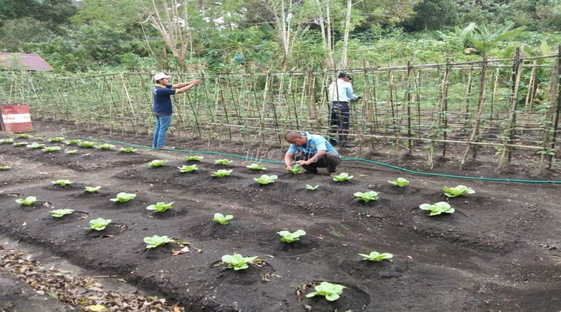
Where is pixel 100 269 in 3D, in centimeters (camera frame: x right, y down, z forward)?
(-151, 95, 355)

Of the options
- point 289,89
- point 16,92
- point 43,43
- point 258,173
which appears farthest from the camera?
point 43,43

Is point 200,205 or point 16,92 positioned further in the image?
point 16,92

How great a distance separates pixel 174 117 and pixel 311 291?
7.48 meters

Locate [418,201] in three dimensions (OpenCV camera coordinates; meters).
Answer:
(1.49, 0.49, 4.57)

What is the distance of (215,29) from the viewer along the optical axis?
17828 mm

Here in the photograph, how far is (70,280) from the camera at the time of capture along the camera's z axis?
3.40 meters

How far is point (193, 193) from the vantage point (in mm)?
5637

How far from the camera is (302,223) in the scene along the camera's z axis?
4.29 metres

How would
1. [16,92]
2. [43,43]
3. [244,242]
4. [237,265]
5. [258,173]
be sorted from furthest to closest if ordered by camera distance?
[43,43], [16,92], [258,173], [244,242], [237,265]

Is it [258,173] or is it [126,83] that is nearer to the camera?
[258,173]

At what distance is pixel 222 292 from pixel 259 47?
15633mm

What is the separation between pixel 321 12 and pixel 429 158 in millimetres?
9957

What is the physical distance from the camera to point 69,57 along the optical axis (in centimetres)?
2147

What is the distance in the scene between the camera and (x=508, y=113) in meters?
5.52

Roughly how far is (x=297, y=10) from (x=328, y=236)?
1220cm

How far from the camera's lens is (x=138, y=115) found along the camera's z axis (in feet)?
33.3

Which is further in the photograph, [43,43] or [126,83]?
[43,43]

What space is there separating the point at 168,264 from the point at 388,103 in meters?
4.71

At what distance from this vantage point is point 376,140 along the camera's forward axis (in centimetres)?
812

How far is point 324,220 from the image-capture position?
4445mm

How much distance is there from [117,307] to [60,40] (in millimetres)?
23505

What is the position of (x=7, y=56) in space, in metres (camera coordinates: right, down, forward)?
(-10.99, -4.01, 17.05)
